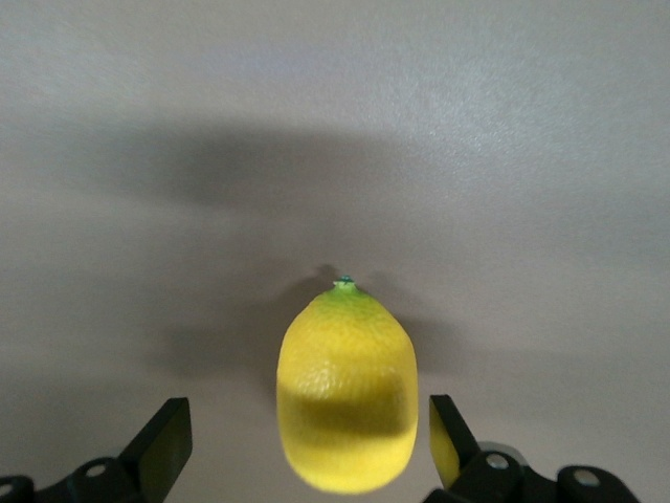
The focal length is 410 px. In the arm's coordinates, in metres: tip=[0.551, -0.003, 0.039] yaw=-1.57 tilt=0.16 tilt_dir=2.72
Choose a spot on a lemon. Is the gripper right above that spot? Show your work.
Lemon: at (345, 390)
Going straight down, the gripper lands at: (310, 400)
Gap right in the picture: about 0.015 m
Gap up in the picture: about 0.016 m
Picture right, in the arm's axes = (cos(yaw), sin(yaw)) = (cos(-1.57), sin(-1.57)) = (0.001, -1.000)
Picture up, in the arm's axes = (-sin(yaw), cos(yaw)) = (1.000, 0.001)
Move = gap right * picture right + gap up * picture up = 0.015 * (0.001, -1.000) + 0.016 * (1.000, 0.001) = (0.016, -0.015) m
Goal = tip + move = (0.551, -0.003) + (0.016, -0.015) = (0.567, -0.018) m
Length of the move = sqrt(0.016^2 + (-0.015)^2) = 0.022 m
Lined up (within 0.02 m)? 0.022 >= 0.02, so no
